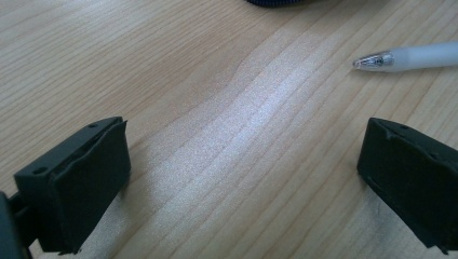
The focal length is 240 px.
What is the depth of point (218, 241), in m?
0.086
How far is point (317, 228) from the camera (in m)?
0.088
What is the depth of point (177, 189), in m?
0.093
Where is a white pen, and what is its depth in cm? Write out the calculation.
Location: (403, 58)
Opposite edges: (404, 48), (407, 69)
Apparent span = sqrt((407 - 404)^2 + (69 - 48)^2) = 21 px
Actual span: about 1.0 cm
Distance from the camera = focal length * actual span / apparent span = 240 * 1.0 / 21 = 11.4 cm
